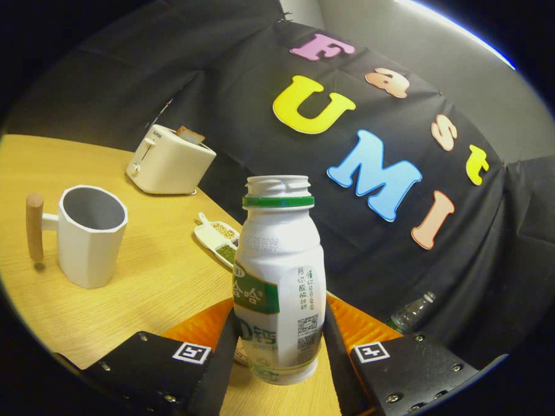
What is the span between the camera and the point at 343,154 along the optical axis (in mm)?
801

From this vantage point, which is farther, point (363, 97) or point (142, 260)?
point (363, 97)

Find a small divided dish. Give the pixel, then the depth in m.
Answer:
[216, 239], 0.456 m

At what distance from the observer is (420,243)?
28.99 inches

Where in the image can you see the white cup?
(91,236)

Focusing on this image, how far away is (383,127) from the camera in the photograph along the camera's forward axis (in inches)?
30.08

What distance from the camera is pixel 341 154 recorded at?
0.803 m

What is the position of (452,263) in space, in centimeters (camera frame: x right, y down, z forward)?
(86.4, 29.7, 67.5)

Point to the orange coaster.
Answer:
[241,356]

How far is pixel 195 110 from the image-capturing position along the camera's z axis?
94.6 cm

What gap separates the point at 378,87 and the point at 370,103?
156mm

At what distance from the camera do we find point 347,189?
79.8 cm

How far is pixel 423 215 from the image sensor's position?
73.5cm

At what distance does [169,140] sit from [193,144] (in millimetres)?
84

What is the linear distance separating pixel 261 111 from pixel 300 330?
99.8 centimetres

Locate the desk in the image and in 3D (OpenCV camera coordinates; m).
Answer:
[143,285], at (-0.198, 0.126, 0.228)

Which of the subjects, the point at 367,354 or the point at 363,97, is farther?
the point at 363,97

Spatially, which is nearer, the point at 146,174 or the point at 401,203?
the point at 146,174

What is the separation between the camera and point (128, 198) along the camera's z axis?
40.7 centimetres

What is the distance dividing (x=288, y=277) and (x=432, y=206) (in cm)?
94.5

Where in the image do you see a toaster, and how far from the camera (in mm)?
(169,161), 485 mm

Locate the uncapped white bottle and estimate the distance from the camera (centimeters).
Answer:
(279, 279), 9.3 centimeters

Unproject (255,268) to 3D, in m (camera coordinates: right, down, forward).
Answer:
(-0.011, 0.034, 0.096)
